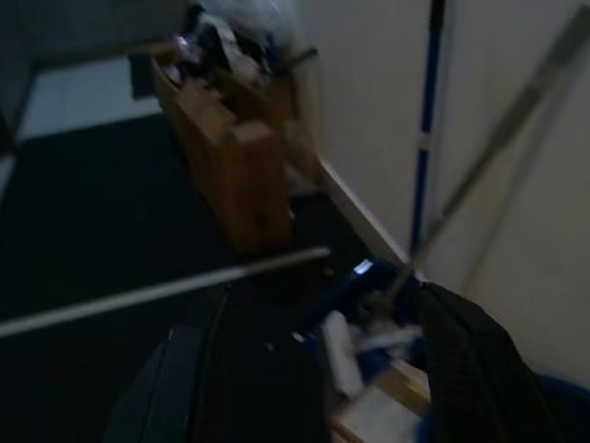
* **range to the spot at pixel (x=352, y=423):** 84 centimetres
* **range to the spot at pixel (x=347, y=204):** 146 centimetres
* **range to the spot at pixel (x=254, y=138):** 123 centimetres
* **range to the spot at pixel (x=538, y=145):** 71 centimetres
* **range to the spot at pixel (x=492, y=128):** 79 centimetres
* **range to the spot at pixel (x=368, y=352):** 107 centimetres
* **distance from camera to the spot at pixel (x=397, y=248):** 122 centimetres
